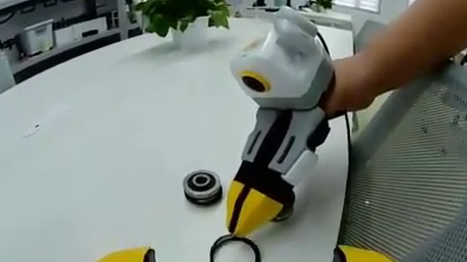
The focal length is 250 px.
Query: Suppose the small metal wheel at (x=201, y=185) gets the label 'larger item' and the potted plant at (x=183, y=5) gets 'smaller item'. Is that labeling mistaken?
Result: yes
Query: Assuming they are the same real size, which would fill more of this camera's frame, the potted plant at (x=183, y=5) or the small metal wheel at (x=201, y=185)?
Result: the small metal wheel
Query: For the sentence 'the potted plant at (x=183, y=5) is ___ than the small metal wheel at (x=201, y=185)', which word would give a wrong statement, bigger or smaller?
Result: smaller
